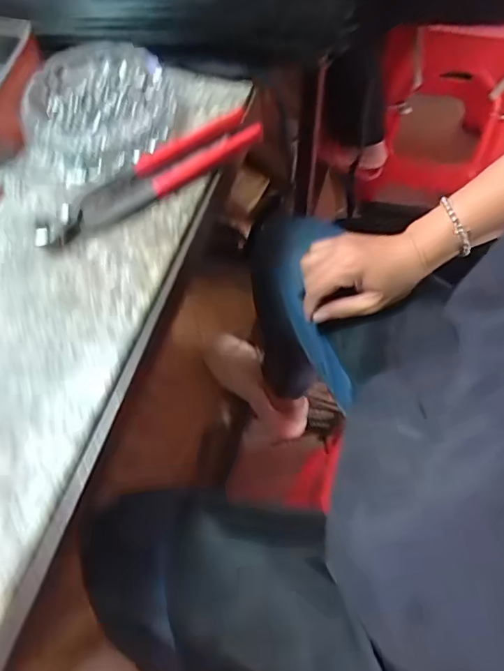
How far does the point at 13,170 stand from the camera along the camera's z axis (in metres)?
0.386

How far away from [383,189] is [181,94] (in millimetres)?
979

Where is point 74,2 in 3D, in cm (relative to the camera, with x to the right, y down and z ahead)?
(-15.5, -29.1, 41.7)

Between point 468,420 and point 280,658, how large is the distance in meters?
0.227

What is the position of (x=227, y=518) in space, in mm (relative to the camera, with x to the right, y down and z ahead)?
(-20, 152, 397)

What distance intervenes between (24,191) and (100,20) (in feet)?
0.564

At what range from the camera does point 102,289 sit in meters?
0.335

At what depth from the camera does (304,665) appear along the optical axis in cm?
33.5

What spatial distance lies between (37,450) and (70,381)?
0.047m

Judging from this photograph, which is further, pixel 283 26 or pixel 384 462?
pixel 283 26

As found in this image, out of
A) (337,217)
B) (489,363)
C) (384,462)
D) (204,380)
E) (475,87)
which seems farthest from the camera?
(475,87)

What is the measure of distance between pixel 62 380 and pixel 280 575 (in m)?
0.213

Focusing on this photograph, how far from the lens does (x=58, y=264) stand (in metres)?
0.345

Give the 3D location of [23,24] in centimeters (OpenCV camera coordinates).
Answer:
(-19.5, -26.5, 40.6)

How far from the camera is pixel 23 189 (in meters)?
0.387

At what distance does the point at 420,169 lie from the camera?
4.307ft

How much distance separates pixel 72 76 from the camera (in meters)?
0.421

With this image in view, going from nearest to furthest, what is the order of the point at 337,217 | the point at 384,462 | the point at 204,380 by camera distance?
the point at 384,462 < the point at 204,380 < the point at 337,217

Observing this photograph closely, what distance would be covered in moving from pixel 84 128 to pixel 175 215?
0.368 ft

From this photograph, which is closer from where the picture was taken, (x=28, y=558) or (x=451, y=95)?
(x=28, y=558)

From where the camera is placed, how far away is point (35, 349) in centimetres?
31.7

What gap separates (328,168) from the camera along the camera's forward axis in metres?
1.221

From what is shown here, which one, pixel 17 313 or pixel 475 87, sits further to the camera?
pixel 475 87
